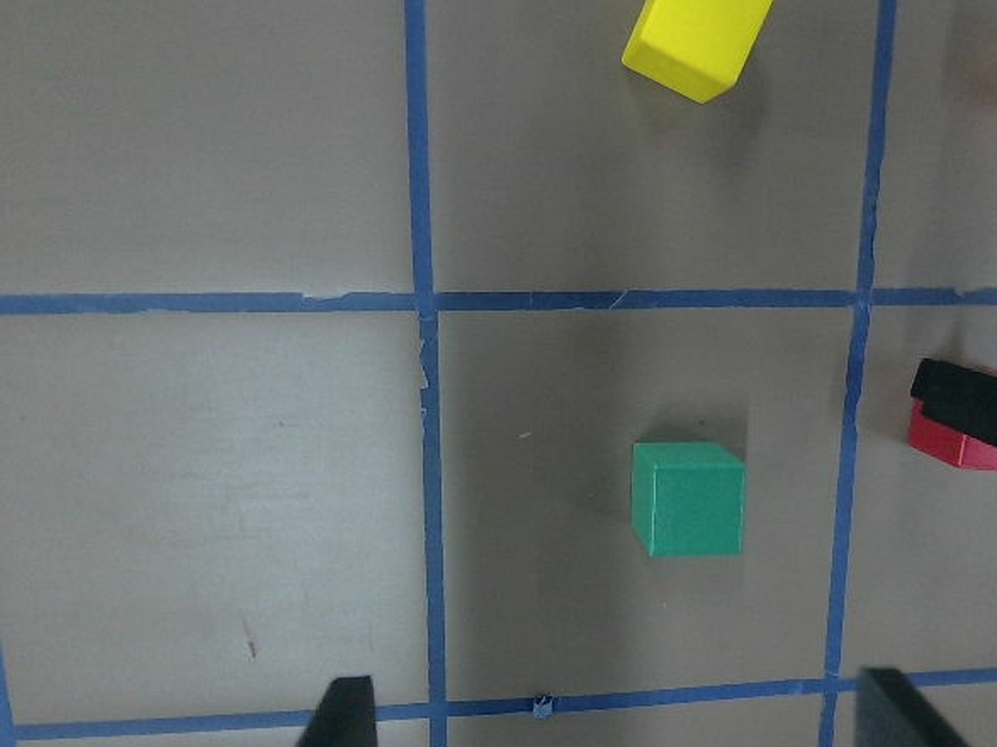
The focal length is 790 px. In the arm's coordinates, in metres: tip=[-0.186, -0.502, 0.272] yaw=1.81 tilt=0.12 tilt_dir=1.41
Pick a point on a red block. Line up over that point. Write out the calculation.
Red block: at (960, 450)
Where the gripper would land: (519, 433)
Error right in the picture: about 0.228 m
Error up in the picture: about -0.010 m
Picture right, in the arm's axes = (cos(yaw), sin(yaw)) = (cos(1.81), sin(1.81)) = (-0.237, 0.972)
Picture up, in the arm's axes = (-sin(yaw), cos(yaw)) = (-0.972, -0.237)
Move = error right * picture right + error up * picture up = 0.228 * (-0.237, 0.972) + (-0.010) * (-0.972, -0.237) = (-0.044, 0.224) m
New position = tip + move = (-0.186, -0.502) + (-0.044, 0.224) = (-0.230, -0.278) m
Distance to move = sqrt((-0.044)^2 + 0.224^2) = 0.228 m
Lined up to begin with (within 0.02 m)? 0.228 >= 0.02, so no
